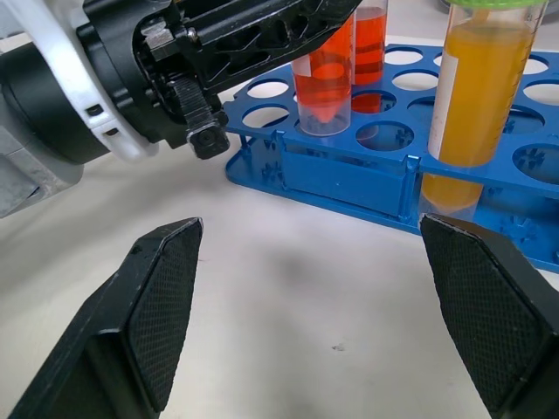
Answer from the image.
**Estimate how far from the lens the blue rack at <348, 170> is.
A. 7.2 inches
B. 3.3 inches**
A

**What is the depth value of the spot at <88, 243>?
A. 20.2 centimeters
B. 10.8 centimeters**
A

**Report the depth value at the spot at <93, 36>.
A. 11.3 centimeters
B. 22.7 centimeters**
A

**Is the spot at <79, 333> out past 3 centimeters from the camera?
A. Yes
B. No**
A

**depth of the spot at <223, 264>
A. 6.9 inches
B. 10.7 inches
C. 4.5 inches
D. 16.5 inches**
A

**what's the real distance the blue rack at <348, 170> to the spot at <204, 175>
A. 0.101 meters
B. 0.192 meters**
A

